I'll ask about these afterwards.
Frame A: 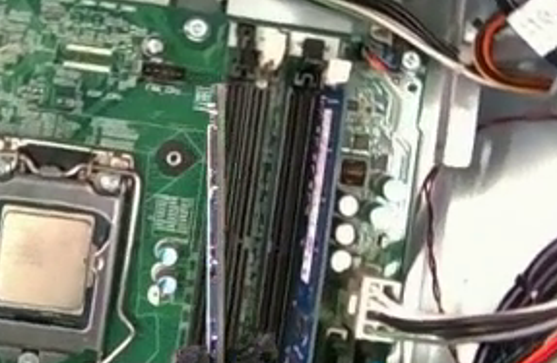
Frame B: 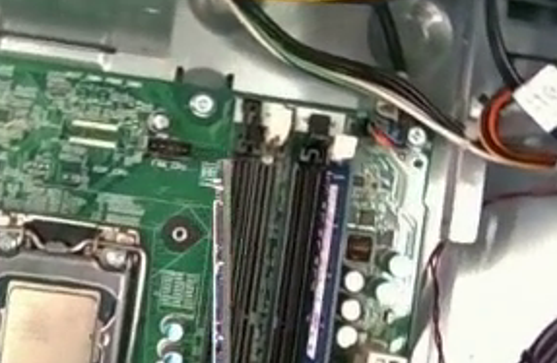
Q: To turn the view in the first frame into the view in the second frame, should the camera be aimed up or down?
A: up
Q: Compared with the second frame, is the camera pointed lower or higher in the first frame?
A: lower
